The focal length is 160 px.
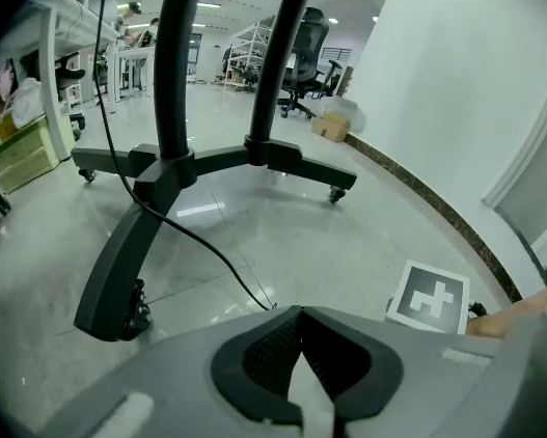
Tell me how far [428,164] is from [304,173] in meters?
1.07

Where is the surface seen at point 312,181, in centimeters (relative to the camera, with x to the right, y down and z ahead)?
(14.2, -14.2, 55.9)

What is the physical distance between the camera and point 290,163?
15.10 inches

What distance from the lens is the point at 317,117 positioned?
1194 mm

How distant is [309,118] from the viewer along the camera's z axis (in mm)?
1758

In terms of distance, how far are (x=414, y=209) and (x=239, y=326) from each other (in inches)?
38.10

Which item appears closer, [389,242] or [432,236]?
[389,242]

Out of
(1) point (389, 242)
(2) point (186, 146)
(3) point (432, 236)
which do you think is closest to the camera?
(2) point (186, 146)

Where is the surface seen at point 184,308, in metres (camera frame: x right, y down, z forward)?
(-0.136, 0.129, 0.200)

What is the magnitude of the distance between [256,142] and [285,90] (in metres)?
1.65

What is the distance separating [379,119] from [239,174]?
122.6cm

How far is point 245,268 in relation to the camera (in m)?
0.27

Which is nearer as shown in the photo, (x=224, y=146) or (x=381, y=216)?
(x=381, y=216)

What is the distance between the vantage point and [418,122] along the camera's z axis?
0.72 meters

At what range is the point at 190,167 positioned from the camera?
26.3 centimetres

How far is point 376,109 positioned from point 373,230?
1179 millimetres

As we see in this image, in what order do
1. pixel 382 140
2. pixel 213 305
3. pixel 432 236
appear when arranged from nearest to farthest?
pixel 213 305 → pixel 432 236 → pixel 382 140

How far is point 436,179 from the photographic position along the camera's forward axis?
72.5cm

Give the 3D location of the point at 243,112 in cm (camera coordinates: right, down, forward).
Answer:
(-30.4, -99.3, 134.0)

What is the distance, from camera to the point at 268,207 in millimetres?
401

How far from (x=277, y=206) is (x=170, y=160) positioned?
26.1cm

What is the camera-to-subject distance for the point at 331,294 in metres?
0.26

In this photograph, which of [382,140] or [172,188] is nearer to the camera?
[172,188]
